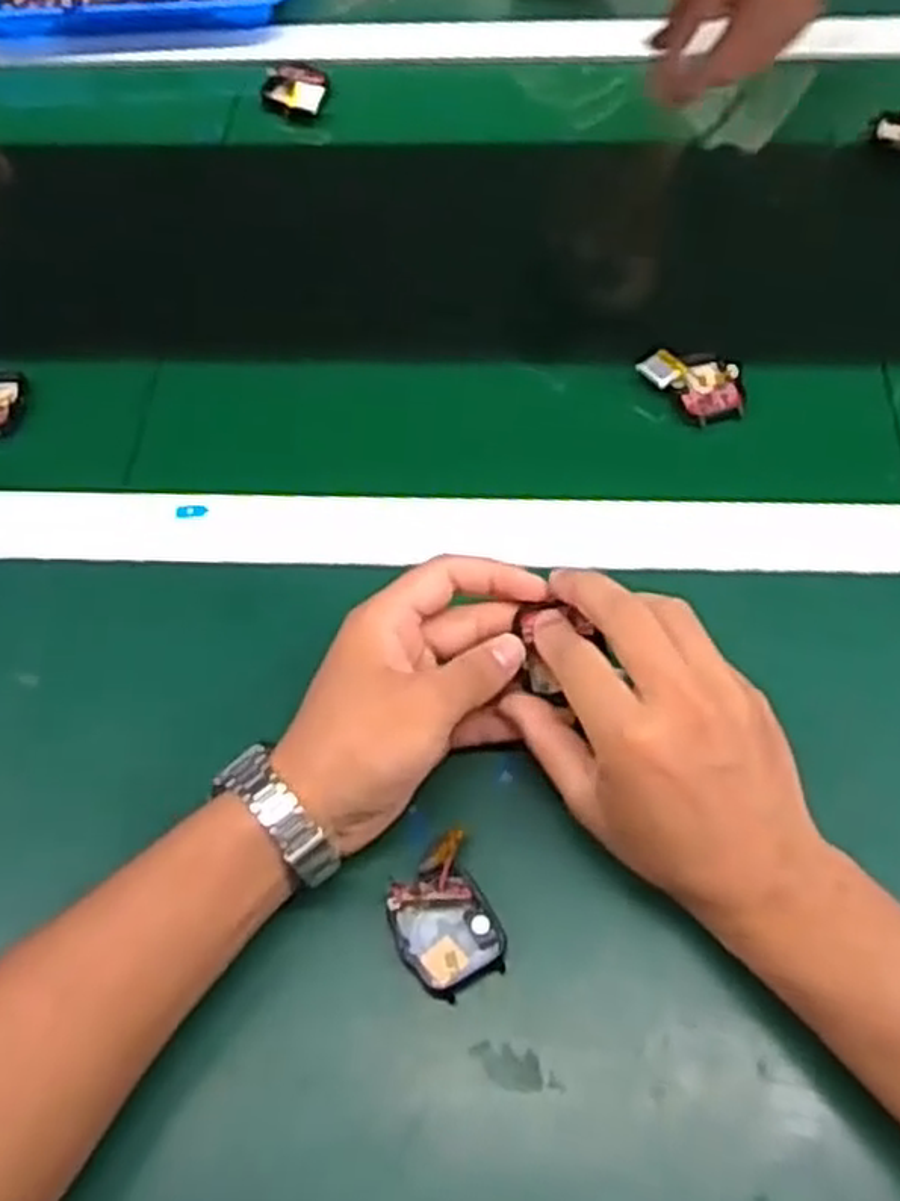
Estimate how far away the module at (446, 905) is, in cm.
41.8
